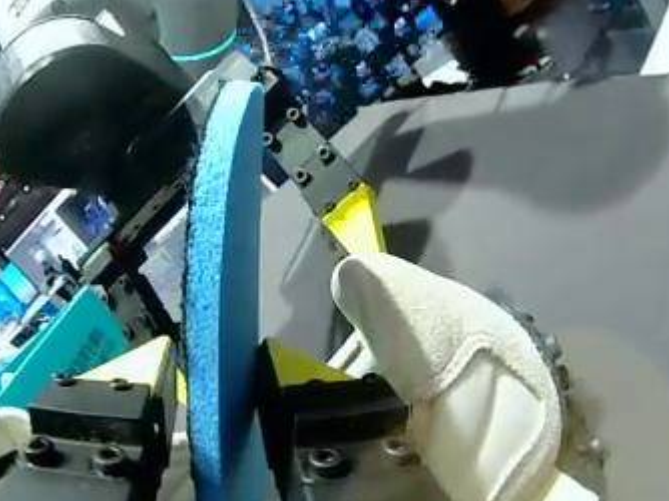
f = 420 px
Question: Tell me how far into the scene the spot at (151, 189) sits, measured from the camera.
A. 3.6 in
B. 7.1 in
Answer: B

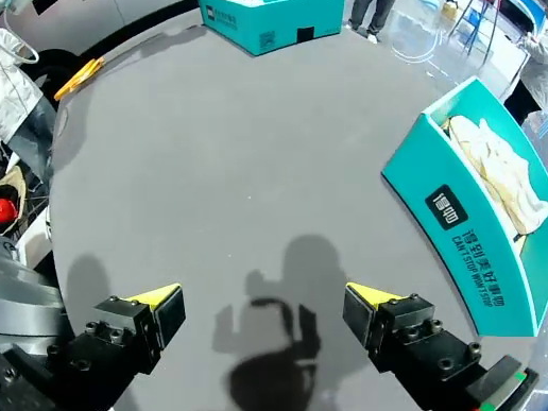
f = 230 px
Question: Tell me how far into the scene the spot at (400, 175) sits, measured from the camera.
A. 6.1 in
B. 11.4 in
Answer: B

